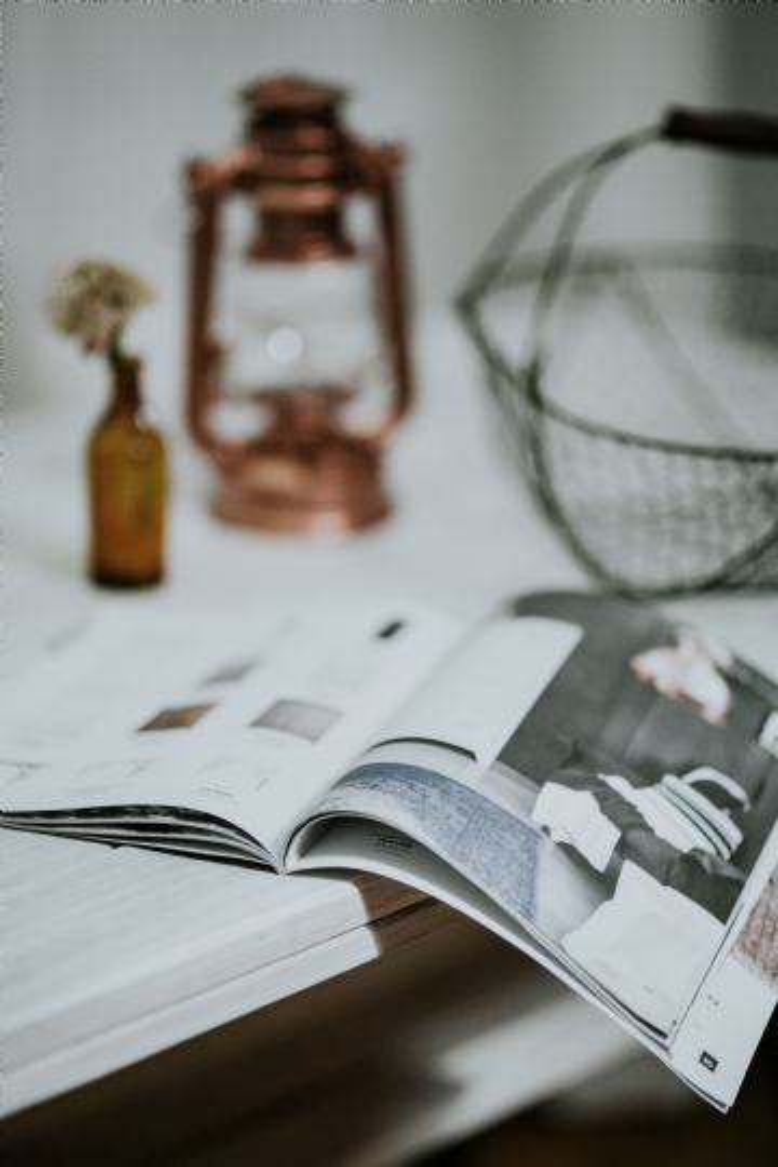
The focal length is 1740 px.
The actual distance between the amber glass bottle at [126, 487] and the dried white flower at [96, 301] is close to 9.4 cm.
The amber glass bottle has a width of 3.9 cm.
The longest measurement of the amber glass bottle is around 11.4 cm.
